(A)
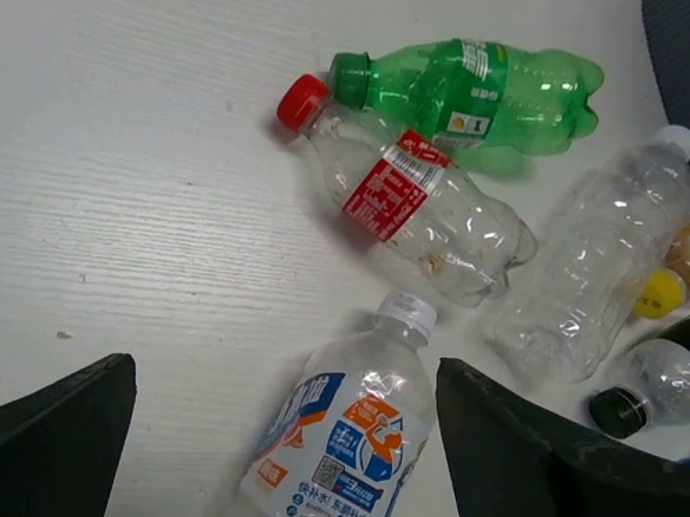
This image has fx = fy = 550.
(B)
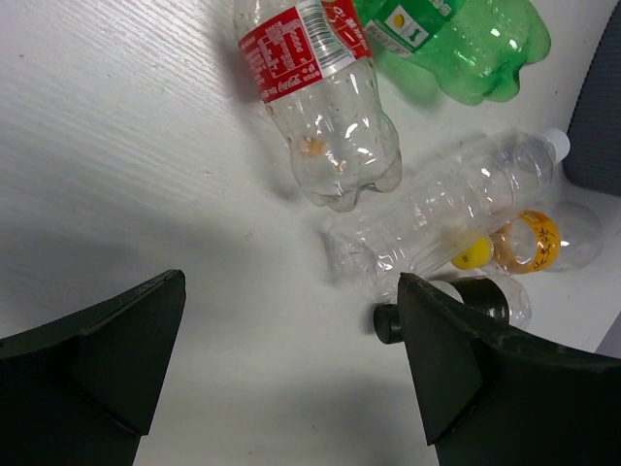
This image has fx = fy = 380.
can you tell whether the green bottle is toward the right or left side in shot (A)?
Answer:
Right.
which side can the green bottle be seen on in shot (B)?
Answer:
Right.
